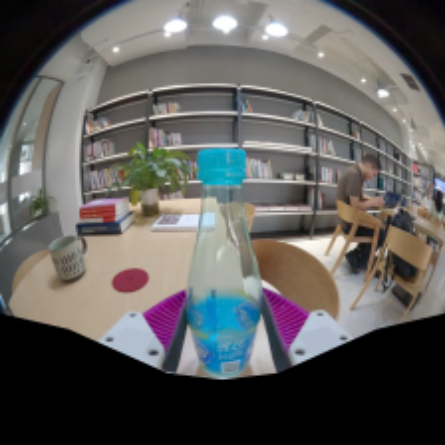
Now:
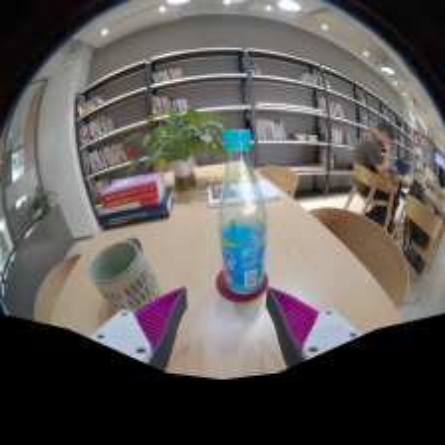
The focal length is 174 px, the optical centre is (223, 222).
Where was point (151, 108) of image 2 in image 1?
[148, 139]
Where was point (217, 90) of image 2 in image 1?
[210, 127]
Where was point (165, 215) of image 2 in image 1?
[118, 232]
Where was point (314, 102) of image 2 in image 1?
[306, 140]
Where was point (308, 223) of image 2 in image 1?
hidden
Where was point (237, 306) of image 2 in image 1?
[117, 292]
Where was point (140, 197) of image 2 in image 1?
[103, 215]
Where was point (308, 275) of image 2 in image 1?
[182, 287]
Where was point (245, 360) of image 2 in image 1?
[99, 321]
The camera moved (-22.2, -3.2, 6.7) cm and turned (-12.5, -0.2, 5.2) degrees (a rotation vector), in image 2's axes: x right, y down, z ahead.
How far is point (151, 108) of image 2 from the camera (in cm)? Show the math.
Same point in image 1: (148, 139)
Lens distortion: too large to triangulate
Estimated depth ≈ 143.9 cm
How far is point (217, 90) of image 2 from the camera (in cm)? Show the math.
Same point in image 1: (210, 127)
Lens distortion: too large to triangulate
Estimated depth ≈ 165.3 cm
